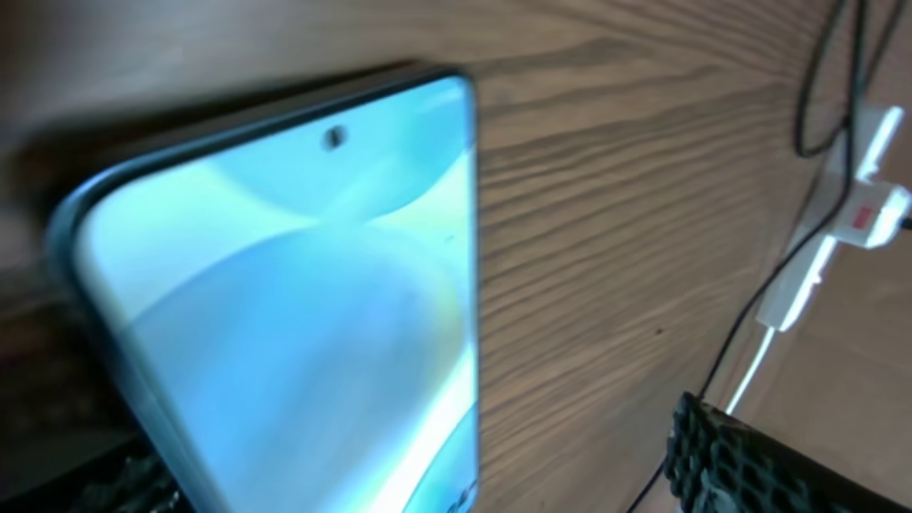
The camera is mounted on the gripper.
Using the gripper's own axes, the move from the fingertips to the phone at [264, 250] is 1.2 inches left, 1.6 inches up and 0.2 inches back.
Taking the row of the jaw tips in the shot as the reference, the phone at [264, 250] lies above it.
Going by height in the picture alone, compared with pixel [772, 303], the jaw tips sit lower.
